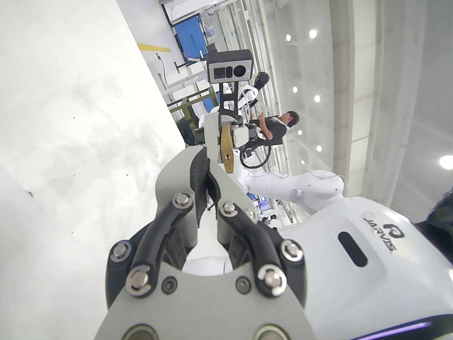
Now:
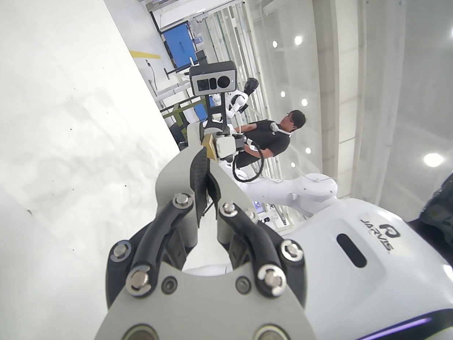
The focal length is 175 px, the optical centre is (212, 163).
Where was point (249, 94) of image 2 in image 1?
[259, 89]
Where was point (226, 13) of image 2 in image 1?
[239, 6]
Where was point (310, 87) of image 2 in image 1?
[324, 83]
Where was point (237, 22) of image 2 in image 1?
[249, 15]
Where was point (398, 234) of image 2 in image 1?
[402, 235]
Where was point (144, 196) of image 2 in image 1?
[147, 186]
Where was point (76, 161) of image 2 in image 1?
[79, 148]
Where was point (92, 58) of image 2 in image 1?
[99, 49]
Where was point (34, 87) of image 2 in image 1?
[39, 75]
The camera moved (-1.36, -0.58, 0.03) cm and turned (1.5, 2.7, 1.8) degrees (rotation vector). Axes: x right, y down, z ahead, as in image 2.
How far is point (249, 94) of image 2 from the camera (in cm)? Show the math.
In image 1: (259, 89)
Lens distortion: small
Corrected for the turn = (259, 89) rotated by (-1.5, -2.7, -1.8) degrees = (248, 94)
Shift in x = 248 - 249 = -1 px, too small to triangulate
Estimated depth: about 266.2 cm
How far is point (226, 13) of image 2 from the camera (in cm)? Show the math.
In image 1: (239, 6)
Lens distortion: too large to triangulate
Estimated depth: about 470.6 cm
